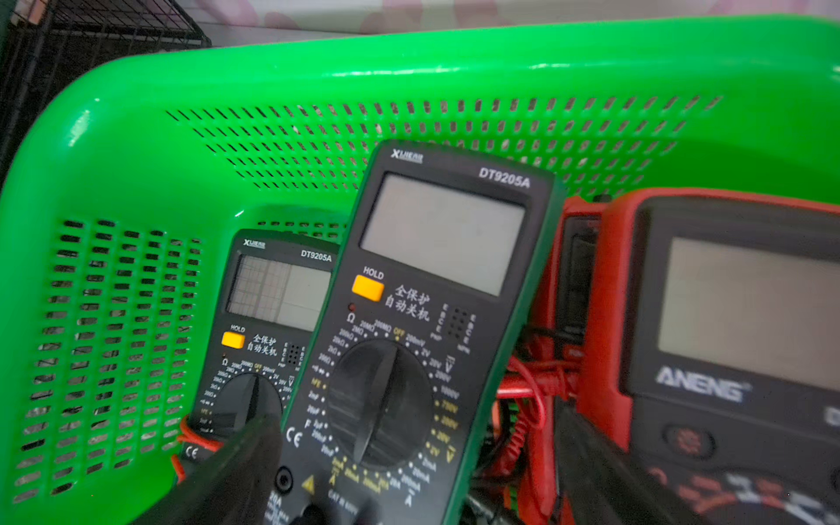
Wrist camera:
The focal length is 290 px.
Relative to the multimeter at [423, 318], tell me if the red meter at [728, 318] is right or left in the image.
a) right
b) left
a) right
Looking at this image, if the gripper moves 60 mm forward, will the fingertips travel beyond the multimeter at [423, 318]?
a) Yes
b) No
a) Yes
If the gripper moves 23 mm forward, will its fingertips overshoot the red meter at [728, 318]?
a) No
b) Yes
b) Yes
